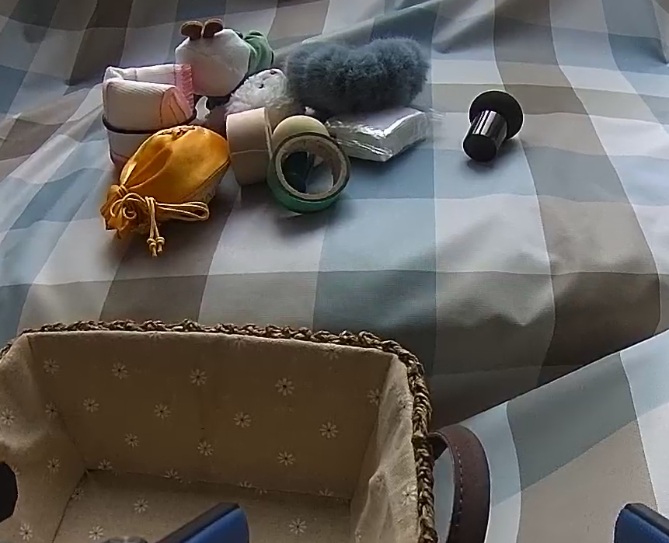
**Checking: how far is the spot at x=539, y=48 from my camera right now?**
51.3 cm

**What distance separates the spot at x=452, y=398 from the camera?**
27.7 cm

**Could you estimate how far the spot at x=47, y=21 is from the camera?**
62.4 cm

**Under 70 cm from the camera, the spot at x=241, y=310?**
yes

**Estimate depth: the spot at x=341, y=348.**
26.8 cm

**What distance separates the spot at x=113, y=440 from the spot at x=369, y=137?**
24.4 cm

